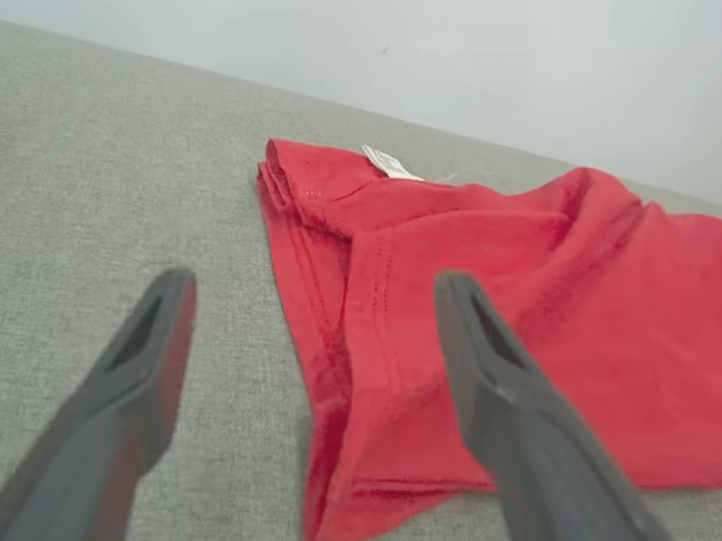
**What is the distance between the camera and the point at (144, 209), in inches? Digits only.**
10.1

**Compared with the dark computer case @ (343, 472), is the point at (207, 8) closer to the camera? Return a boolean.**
not in view

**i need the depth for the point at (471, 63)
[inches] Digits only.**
26.4

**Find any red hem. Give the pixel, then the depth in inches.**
(352, 393), 7.5 in

